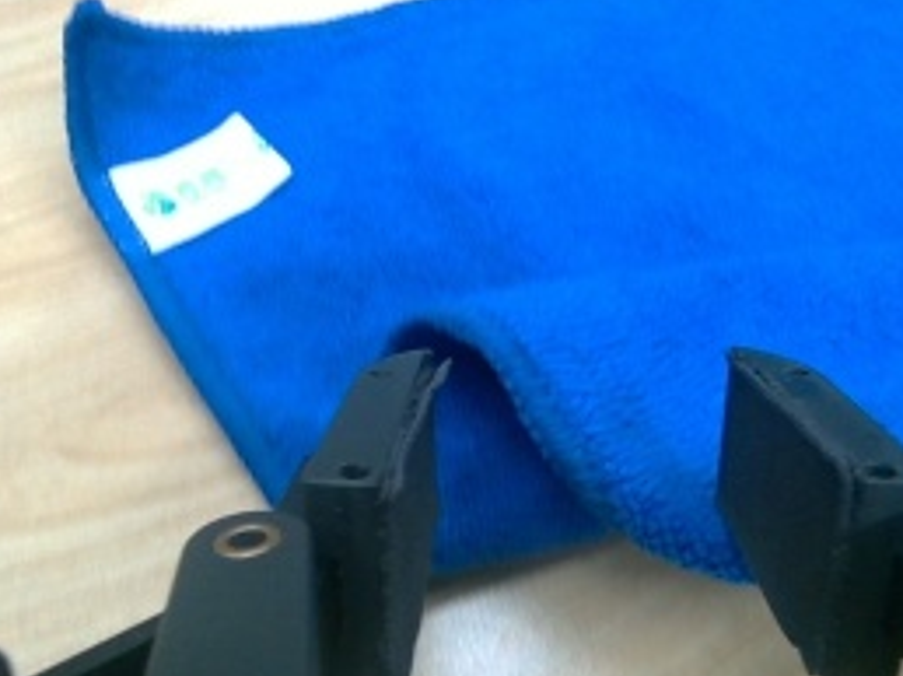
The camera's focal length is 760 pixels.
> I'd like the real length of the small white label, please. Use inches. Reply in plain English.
1.4 inches.
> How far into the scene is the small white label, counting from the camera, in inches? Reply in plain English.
I'd say 6.5 inches.
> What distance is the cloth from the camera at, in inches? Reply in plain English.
4.2 inches from the camera.
